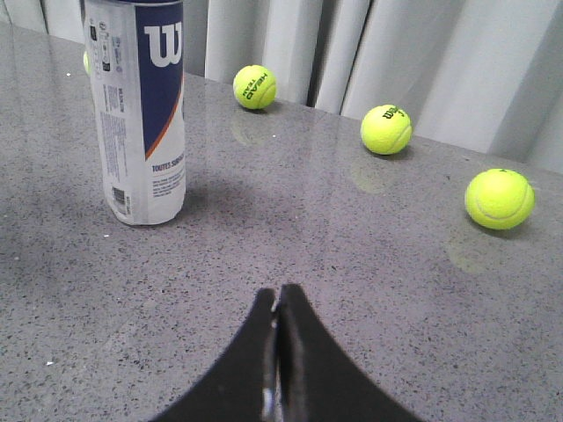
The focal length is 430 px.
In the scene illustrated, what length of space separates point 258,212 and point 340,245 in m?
0.093

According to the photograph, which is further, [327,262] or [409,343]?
[327,262]

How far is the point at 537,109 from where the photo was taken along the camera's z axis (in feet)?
2.035

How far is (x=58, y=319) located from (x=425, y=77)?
0.584 m

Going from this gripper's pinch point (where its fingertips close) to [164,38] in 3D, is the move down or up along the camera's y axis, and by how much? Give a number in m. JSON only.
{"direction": "up", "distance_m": 0.149}

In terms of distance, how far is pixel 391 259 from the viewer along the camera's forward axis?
1.370ft

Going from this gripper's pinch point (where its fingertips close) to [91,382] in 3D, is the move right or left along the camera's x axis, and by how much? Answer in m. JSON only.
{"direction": "left", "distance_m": 0.124}

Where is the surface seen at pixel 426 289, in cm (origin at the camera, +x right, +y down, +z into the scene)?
(13.2, 8.0, 39.0)

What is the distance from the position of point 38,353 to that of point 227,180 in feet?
0.859

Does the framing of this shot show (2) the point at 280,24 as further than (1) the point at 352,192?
Yes

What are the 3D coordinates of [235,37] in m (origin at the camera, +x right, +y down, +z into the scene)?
(-0.072, -0.272, 0.725)

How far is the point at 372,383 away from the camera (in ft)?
0.233

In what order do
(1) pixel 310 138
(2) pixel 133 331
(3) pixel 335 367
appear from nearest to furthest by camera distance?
(3) pixel 335 367 < (2) pixel 133 331 < (1) pixel 310 138

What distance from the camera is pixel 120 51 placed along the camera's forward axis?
308 millimetres

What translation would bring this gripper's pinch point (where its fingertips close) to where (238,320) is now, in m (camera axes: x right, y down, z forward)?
(-0.034, 0.061, 0.220)

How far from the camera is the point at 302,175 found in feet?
1.736

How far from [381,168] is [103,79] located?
36.3cm

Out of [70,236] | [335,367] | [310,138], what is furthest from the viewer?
[310,138]

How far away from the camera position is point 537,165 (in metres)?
0.659

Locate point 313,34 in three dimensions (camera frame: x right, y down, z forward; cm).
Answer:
(5.3, -25.4, 66.5)

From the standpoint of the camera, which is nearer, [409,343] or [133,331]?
[133,331]

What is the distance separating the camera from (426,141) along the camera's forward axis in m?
0.655

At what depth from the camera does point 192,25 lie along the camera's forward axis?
749mm

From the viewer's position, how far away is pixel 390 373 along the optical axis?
314mm

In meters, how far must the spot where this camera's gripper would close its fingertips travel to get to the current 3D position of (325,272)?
0.281

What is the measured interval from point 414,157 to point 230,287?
357mm

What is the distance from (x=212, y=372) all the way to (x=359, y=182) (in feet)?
1.553
